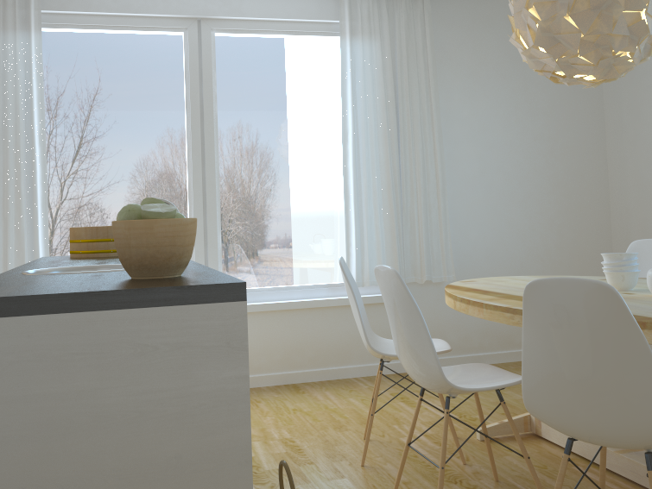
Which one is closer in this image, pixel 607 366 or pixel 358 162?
pixel 607 366

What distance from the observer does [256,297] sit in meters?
5.17

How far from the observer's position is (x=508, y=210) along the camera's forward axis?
559 centimetres

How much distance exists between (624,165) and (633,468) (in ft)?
10.2

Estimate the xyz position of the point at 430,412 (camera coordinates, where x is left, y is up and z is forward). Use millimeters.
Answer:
(-572, -915, 4280)

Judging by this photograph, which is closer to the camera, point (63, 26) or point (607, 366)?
point (607, 366)

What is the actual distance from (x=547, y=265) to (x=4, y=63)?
397cm

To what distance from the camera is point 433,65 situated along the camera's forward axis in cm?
534

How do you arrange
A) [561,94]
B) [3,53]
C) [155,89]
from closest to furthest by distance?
[3,53], [155,89], [561,94]

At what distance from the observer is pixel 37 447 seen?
4.99 ft

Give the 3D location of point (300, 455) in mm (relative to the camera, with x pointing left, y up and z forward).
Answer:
(118, -964, 3608)

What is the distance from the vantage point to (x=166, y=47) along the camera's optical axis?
16.4 ft

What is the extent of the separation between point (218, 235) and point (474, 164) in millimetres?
1910

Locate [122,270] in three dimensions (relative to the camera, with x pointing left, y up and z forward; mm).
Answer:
(591, -74, 2236)

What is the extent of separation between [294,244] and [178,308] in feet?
12.1

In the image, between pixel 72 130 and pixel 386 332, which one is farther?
pixel 386 332

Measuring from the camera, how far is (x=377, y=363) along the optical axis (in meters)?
5.34

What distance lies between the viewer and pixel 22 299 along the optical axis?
4.94 feet

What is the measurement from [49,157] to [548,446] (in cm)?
337

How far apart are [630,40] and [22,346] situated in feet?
8.09

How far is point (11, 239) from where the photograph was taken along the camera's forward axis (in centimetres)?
459

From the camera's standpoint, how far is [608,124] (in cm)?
577

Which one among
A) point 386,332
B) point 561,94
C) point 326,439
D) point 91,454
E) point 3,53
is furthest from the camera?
point 561,94
